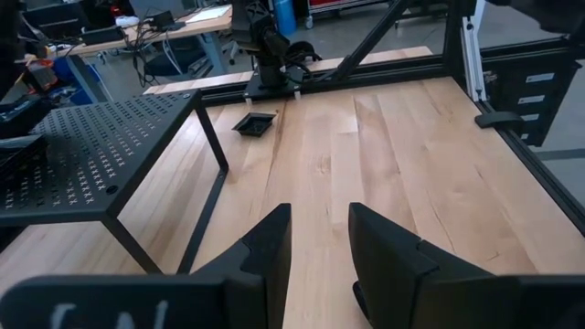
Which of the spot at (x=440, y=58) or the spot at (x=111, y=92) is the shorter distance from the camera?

the spot at (x=440, y=58)

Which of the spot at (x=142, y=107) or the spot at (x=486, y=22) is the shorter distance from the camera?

the spot at (x=142, y=107)

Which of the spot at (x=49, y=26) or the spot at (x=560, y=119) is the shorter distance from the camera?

the spot at (x=560, y=119)

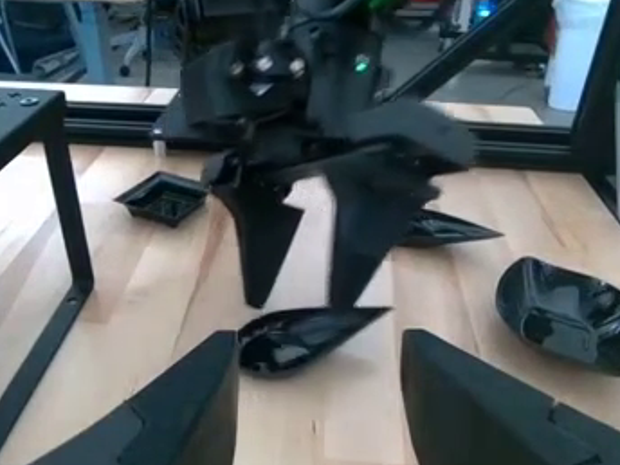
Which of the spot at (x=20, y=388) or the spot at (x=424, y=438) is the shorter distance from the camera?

the spot at (x=424, y=438)

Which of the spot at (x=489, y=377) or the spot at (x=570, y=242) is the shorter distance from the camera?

the spot at (x=489, y=377)

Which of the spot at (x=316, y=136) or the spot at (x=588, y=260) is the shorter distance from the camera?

the spot at (x=316, y=136)

